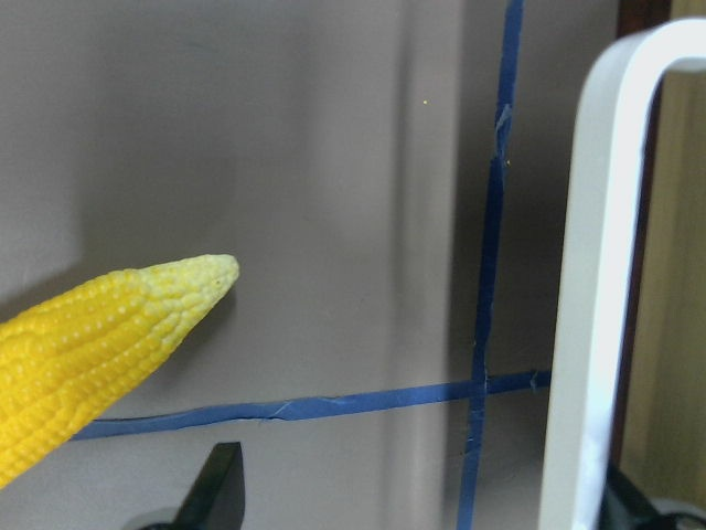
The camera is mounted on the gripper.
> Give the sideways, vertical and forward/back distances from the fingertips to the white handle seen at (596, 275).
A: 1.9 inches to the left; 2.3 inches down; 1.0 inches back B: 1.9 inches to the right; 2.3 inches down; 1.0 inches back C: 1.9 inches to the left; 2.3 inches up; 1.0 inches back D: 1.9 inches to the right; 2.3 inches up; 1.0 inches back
D
